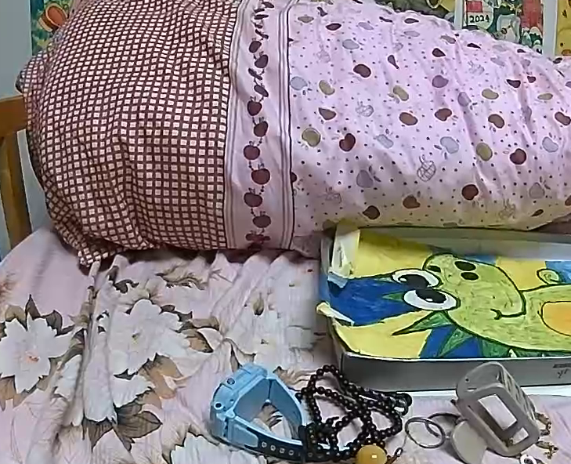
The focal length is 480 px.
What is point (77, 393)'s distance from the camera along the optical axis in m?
0.300

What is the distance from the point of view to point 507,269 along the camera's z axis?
52.1cm

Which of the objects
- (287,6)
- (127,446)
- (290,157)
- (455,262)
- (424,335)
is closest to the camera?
(127,446)

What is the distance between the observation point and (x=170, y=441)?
279 mm

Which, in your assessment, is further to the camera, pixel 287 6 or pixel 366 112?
pixel 287 6

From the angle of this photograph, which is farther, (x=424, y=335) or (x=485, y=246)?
(x=485, y=246)

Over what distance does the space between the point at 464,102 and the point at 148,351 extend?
1.375ft

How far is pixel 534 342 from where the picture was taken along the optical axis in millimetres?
392

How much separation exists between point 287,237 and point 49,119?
1.037ft

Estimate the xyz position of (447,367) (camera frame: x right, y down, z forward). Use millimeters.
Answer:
(118, 94, 323)

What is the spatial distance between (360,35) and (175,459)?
1.685 ft

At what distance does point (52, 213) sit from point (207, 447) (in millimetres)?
399

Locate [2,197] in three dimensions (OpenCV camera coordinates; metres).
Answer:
(-0.401, -0.072, 0.610)

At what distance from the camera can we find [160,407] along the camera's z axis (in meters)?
0.310

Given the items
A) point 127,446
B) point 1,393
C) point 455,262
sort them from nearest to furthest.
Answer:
point 127,446, point 1,393, point 455,262

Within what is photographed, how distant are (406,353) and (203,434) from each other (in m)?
0.184

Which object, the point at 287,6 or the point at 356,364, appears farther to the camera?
the point at 287,6

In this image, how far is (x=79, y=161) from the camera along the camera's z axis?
0.501m

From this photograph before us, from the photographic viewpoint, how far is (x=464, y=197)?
489 millimetres

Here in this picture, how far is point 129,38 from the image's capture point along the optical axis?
54.4 cm

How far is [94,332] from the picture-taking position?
37.5cm

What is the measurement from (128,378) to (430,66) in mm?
472

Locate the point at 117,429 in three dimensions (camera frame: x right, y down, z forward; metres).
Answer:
(-0.111, 0.123, 0.279)
